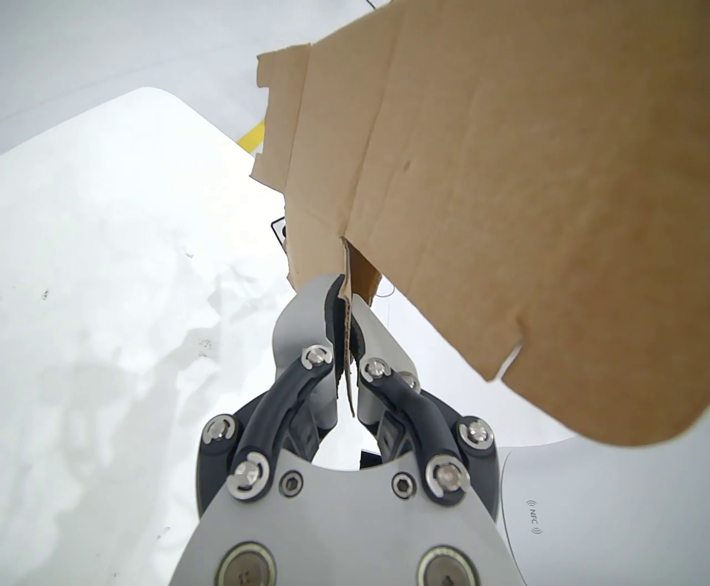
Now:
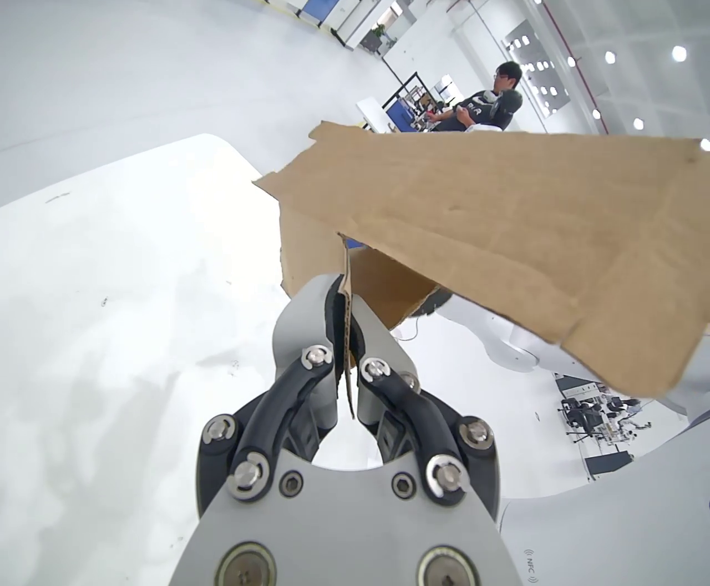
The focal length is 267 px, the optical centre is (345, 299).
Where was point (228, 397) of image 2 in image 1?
[203, 380]
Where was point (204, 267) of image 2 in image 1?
[158, 242]
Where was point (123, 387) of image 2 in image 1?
[80, 384]
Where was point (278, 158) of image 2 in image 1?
[249, 112]
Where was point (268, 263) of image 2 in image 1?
[235, 230]
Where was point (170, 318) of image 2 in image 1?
[123, 303]
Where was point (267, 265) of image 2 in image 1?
[233, 232]
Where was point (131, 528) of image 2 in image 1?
[112, 526]
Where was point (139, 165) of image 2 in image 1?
[67, 133]
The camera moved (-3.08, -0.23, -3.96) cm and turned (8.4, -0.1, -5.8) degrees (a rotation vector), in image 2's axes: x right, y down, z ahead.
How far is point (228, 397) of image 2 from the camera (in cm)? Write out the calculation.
In image 1: (203, 380)
Lens distortion: small
Corrected for the turn = (203, 380) rotated by (-8.4, 0.1, 5.8) degrees = (186, 409)
Shift in x = 186 - 228 = -42 px
Pixels from centre = 186 - 345 = -159 px
Depth = (focal length · move right - pixels from centre · move ahead) / shift = (267 · (-3.08) - (-159) · (-3.96)) / (-42) = (-822.36 - 629.64) / (-42) = -1452 / (-42) = 34.6 cm
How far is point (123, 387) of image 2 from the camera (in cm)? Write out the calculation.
In image 1: (80, 384)
Lens distortion: too large to triangulate
Depth by eye ≈ 26.7 cm
